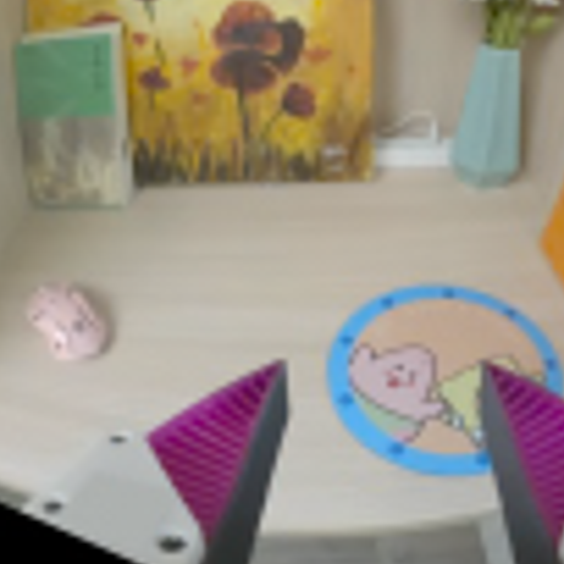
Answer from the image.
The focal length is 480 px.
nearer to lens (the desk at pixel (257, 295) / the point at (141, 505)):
The point at (141, 505).
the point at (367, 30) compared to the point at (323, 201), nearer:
The point at (367, 30).
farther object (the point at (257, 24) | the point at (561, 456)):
The point at (257, 24).
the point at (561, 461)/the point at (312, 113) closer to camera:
The point at (561, 461).
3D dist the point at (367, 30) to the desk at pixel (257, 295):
13.5 inches.
